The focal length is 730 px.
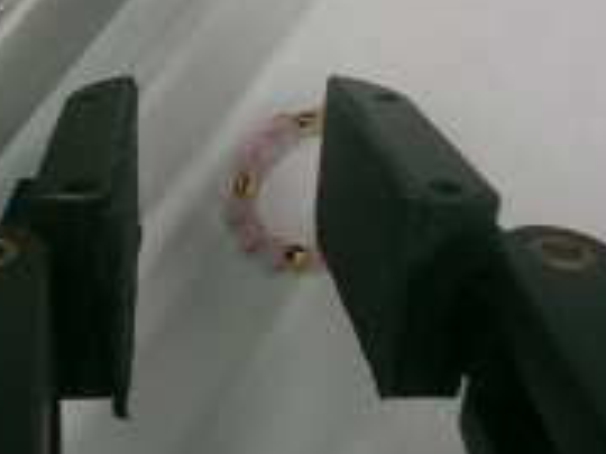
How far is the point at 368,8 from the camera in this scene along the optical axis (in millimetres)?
129

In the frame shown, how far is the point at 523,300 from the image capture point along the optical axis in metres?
0.068

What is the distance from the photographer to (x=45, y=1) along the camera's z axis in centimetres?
8.6

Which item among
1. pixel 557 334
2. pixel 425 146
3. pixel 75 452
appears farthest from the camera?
pixel 75 452

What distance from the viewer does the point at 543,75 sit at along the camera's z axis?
0.430 feet

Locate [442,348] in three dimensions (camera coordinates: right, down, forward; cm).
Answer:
(1.4, 1.3, 8.2)

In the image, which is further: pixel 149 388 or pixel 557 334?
pixel 149 388

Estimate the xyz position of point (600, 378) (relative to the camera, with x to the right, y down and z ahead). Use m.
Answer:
(0.021, 0.011, 0.059)

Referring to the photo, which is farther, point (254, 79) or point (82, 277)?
point (254, 79)

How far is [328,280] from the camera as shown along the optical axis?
0.123m

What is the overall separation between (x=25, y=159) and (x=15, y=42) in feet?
0.114

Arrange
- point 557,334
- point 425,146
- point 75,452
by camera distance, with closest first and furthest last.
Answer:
1. point 557,334
2. point 425,146
3. point 75,452

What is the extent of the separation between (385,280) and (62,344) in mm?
36

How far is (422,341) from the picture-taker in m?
0.082

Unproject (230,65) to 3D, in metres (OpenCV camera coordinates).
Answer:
(-0.013, -0.028, 0.124)

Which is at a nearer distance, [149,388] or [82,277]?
[82,277]

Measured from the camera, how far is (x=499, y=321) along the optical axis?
73 mm

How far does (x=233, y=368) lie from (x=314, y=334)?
0.56 inches

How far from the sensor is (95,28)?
0.381 ft

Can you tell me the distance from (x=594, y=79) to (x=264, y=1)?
5.8cm

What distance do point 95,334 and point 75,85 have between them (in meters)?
0.059

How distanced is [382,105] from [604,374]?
0.044m

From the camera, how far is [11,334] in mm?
59
